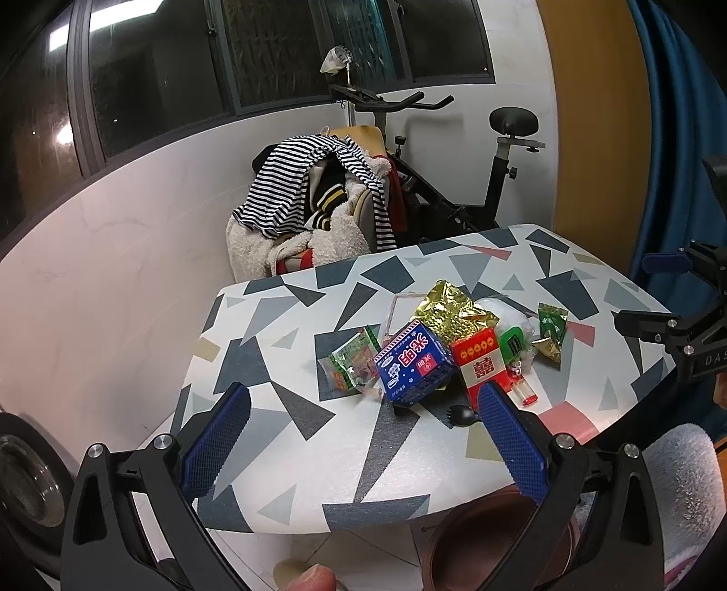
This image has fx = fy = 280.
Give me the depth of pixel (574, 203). 0.599 metres
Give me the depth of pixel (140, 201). 0.726 metres
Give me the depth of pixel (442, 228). 1.158 metres
